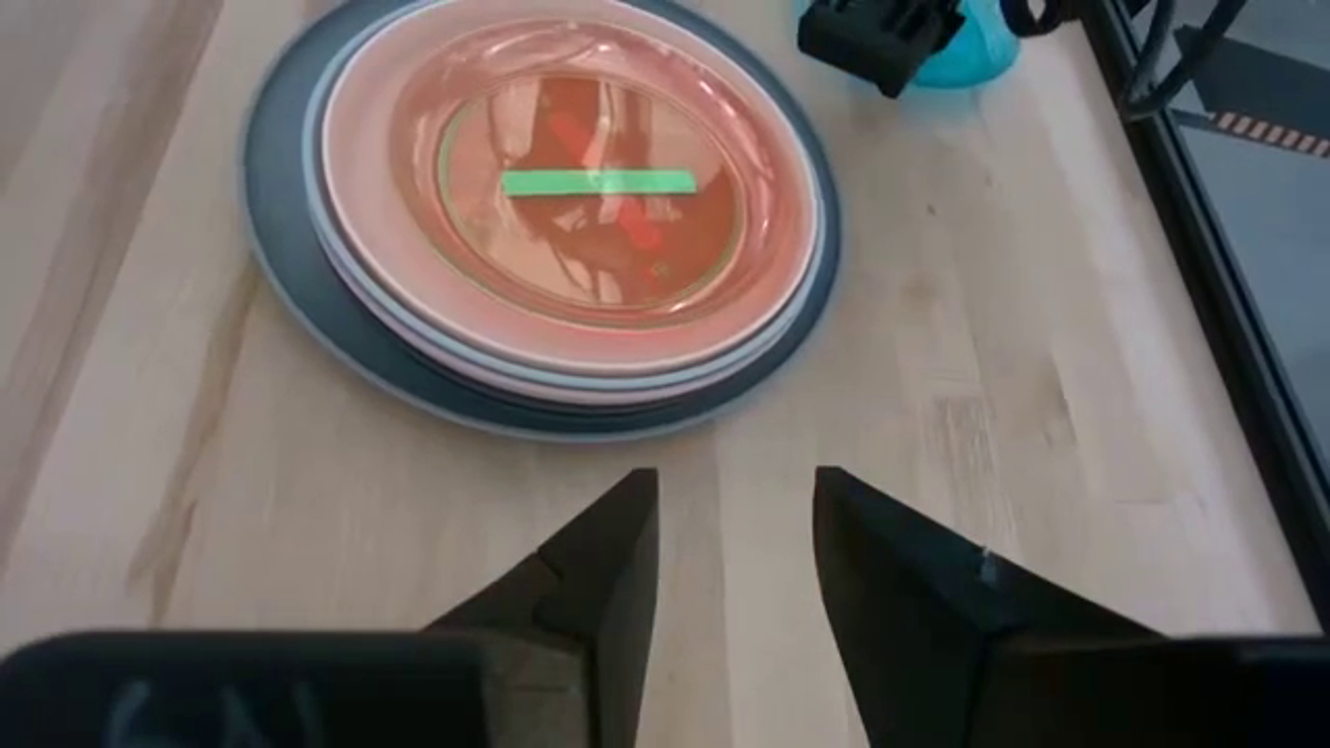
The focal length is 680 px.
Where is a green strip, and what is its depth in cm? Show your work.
Pixel: (593, 185)
Edge pixels: (501, 182), (695, 182)
Apparent size = 695 - 501 = 194 px
Real size ~ 7.7 cm
Distance from the camera = focal length * real size / apparent size = 680 * 7.7 / 194 = 27.0 cm
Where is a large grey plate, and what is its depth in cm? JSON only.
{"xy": [281, 198], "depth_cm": 25.8}
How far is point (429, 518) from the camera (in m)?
0.240
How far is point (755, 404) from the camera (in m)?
0.293
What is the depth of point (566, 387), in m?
0.210
